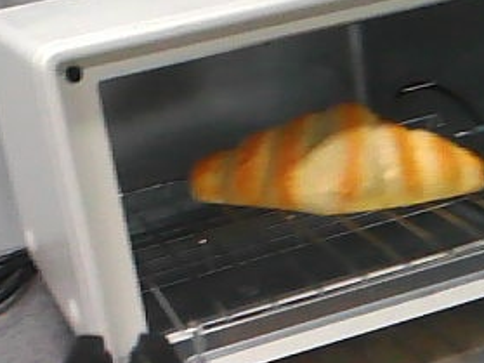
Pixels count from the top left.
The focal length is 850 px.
From the lens, the bread at (339, 160) is about 44.3 centimeters away.
The span of the bread at (339, 160) along its longest direction is 14.4 centimeters.
